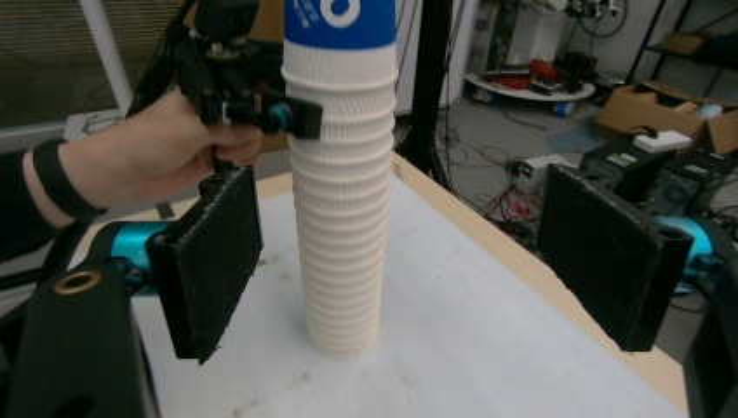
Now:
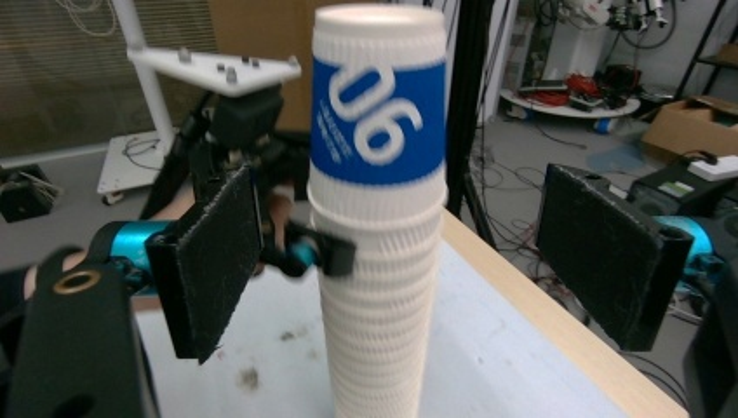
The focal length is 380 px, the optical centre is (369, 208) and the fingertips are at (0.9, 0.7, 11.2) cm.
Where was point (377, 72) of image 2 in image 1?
out of view
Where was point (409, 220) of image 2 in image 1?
[366, 85]
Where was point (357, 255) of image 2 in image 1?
[323, 118]
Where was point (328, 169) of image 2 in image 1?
[298, 39]
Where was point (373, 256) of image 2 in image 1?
[336, 119]
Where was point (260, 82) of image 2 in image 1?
out of view
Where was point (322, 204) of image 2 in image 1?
[294, 74]
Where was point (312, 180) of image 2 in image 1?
[283, 53]
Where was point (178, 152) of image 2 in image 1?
[162, 54]
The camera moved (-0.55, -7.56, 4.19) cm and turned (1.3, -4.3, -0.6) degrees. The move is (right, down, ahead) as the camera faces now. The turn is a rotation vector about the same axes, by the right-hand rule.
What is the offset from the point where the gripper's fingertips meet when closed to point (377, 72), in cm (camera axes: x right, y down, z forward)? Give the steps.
Match in image 1: out of view, so can't triangulate
Estimated depth: about 15.0 cm
Right of the camera = (x - centre x) * depth / focal length = (377 - 369) * 15.0 / 380 = 0.3 cm
Down from the camera = (y - centre y) * depth / focal length = (72 - 208) * 15.0 / 380 = -5.4 cm
From the fingertips = (right, down, depth) - fingertips = (0.3, -5.4, 15.0) - (0.9, 0.7, 11.2) = (-0.6, -6.1, 3.8) cm
Between the fingers? no
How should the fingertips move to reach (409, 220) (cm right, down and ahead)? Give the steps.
Match in image 1: (366, 85)
Lens distortion: small
With the camera's turn undone = (366, 85) rotated by (-1.3, 4.3, 0.6) degrees = (396, 94)
Parallax in y = 94 - 220 = -126 px
Pixels from centre = 94 - 208 = -114 px
Depth = (focal length * move down - pixels from centre * move ahead) / parallax = (380 * (-7.56) - (-114) * 4.19) / (-126) = (-2872.8 - (-477.66)) / (-126) = -2395.14 / (-126) = 19.0 cm
Right of the camera = (x - centre x) * depth / focal length = (409 - 369) * 19.0 / 380 = 2.0 cm
Down from the camera = (y - centre y) * depth / focal length = (220 - 208) * 19.0 / 380 = 0.6 cm
From the fingertips = (right, down, depth) - fingertips = (2.0, 0.6, 19.0) - (0.9, 0.7, 11.2) = (1.1, -0.1, 7.8) cm
Between the fingers? no
